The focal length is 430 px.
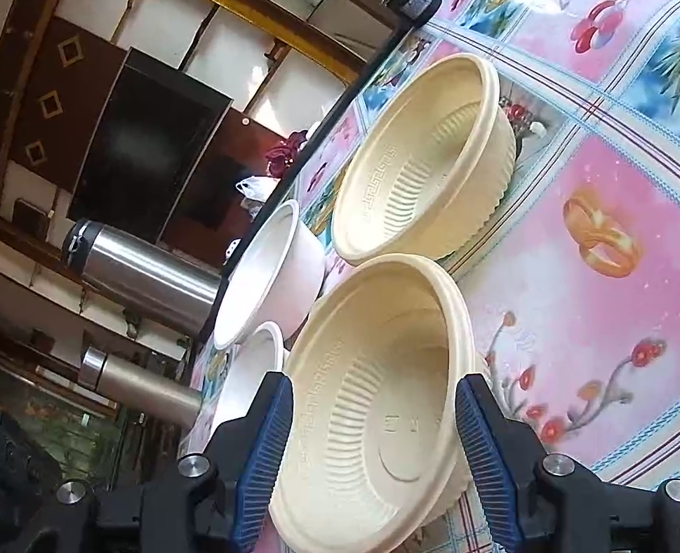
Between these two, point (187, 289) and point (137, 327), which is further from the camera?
point (137, 327)

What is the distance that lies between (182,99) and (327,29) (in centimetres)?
87.2

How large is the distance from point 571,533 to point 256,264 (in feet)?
1.343

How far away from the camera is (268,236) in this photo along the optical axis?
433mm

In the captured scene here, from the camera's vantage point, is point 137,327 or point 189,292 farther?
point 137,327

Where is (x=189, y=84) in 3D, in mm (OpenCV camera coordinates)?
(-829, -1032, 2084)

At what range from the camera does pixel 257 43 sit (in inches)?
82.55

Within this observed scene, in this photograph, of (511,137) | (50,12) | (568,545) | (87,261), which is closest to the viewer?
(568,545)

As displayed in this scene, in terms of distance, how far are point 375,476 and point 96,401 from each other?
3.780 meters

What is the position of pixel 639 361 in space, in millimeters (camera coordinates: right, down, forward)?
(97, 28, 114)

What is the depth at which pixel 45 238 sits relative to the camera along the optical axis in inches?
106.01

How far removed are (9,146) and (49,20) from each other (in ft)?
3.000

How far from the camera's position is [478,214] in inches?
8.38

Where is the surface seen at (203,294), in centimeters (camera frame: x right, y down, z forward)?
(-23.4, 3.1, 71.5)

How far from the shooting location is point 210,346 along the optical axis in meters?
0.675

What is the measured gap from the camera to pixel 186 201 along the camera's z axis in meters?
2.643

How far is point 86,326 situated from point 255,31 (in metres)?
2.664

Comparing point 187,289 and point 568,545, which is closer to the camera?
point 568,545

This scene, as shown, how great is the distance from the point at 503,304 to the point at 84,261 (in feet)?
2.195

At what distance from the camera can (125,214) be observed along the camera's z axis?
8.346 ft

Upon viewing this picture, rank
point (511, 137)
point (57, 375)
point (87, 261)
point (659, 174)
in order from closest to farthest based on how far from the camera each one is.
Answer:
point (659, 174), point (511, 137), point (87, 261), point (57, 375)

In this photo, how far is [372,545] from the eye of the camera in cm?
12.7

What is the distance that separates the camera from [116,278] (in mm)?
659
